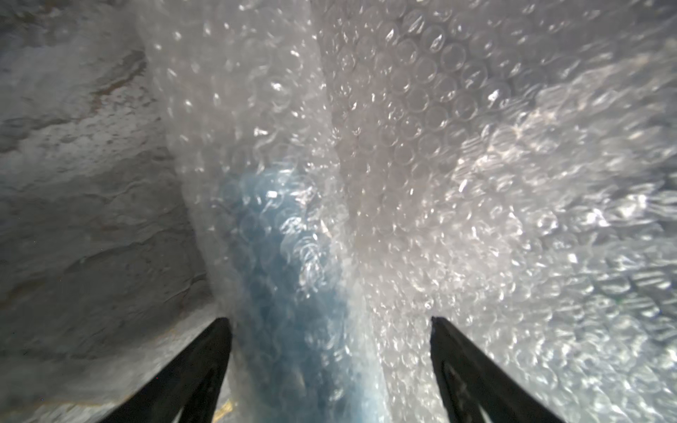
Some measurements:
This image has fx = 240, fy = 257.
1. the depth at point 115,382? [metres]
0.108
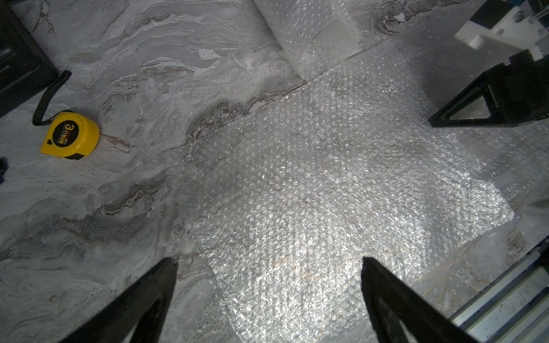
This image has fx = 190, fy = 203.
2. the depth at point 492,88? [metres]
0.238
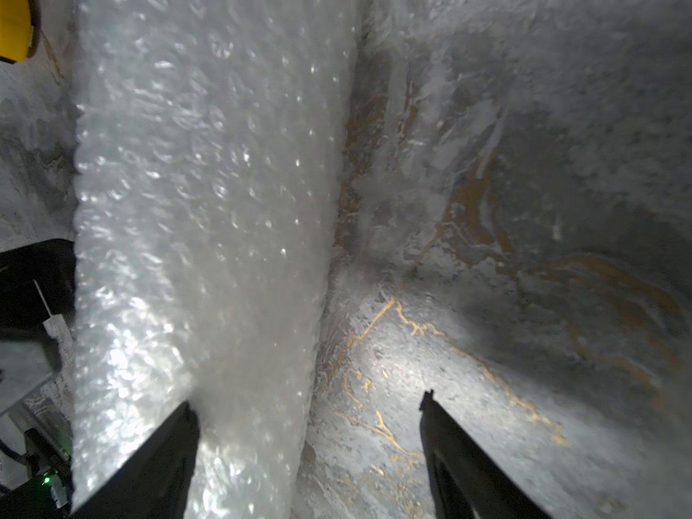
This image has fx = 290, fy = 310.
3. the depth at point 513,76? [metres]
0.102
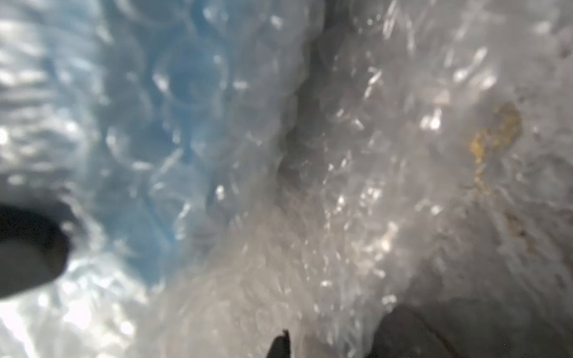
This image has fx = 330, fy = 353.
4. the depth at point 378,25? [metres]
0.058
